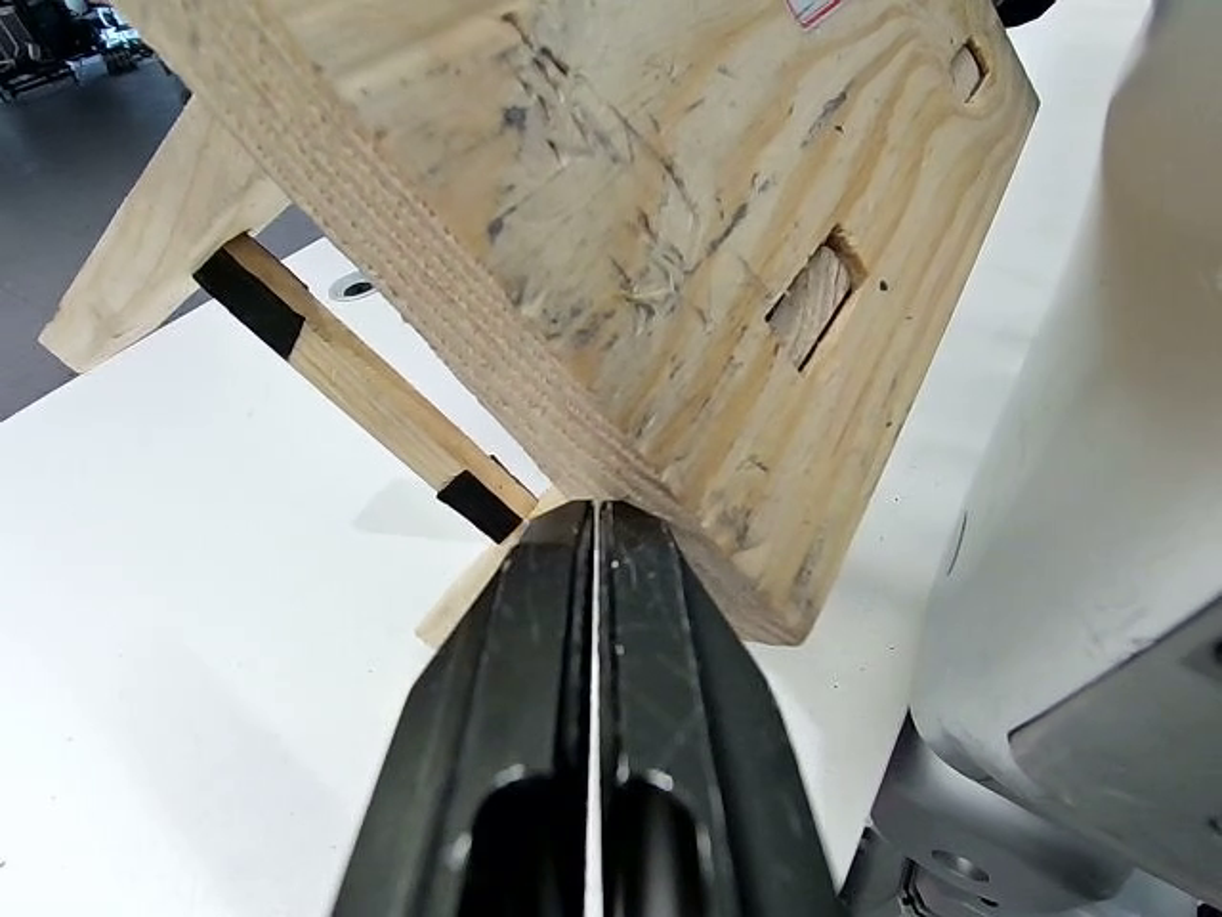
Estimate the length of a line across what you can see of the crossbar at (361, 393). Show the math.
True span ≈ 1.9 cm
Endpoints: (346, 411), (389, 363)
Apparent span = sqrt((389 - 346)^2 + (411 - 363)^2) = 64 px
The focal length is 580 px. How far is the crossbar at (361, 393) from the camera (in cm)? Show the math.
Distance = focal length * true span / apparent span = 580 * 1.9 / 64 = 17.2 cm
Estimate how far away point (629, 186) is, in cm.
8.4
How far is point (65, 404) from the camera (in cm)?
47.9
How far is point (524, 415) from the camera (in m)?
0.091
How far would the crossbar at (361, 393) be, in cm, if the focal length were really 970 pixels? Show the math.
Distance = focal length * true span / apparent span = 970 * 1.9 / 64 = 28.8 cm
